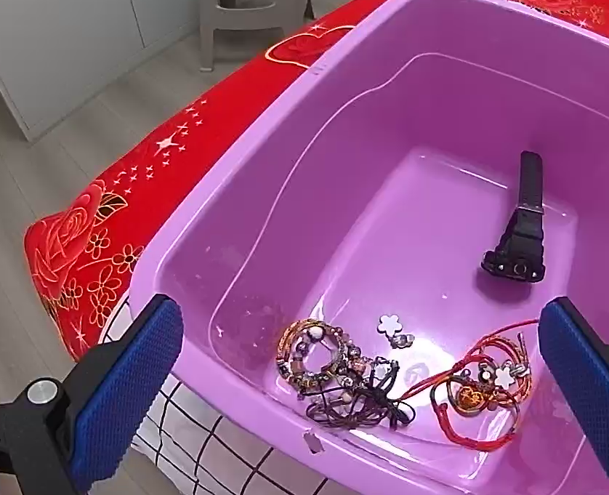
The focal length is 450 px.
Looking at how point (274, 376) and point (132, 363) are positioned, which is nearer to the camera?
point (132, 363)

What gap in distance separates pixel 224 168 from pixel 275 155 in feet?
0.13

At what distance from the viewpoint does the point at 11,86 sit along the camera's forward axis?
3.639 feet

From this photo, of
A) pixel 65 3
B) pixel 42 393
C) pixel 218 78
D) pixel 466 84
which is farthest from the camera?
pixel 218 78

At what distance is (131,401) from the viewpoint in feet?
0.30

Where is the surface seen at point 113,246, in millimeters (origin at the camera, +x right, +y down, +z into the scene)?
(-197, 5, 431)

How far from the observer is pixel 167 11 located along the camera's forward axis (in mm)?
1371

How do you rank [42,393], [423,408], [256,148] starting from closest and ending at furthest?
1. [42,393]
2. [256,148]
3. [423,408]

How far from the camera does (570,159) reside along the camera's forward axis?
0.36 m

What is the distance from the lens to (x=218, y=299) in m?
0.25

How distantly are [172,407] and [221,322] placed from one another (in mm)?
139

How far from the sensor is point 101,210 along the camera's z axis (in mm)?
457

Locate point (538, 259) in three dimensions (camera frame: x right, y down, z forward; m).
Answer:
(0.183, 0.015, 0.318)

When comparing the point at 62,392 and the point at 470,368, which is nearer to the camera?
the point at 62,392

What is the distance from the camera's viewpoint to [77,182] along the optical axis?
1178mm

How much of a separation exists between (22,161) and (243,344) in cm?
133.1

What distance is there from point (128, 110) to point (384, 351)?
126.6 cm

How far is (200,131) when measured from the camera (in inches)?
19.92

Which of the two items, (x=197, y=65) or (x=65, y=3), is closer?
(x=65, y=3)

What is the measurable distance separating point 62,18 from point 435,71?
1.25 m

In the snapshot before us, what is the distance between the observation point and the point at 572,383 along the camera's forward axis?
0.09 metres

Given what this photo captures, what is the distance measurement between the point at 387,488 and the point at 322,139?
22.0 centimetres

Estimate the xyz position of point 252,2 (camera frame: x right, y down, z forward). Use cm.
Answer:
(-19.4, -80.1, 131.6)
